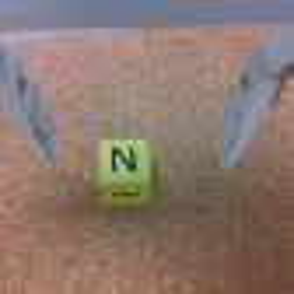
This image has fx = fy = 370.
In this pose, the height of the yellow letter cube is 4 cm.
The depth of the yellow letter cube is 25 cm.
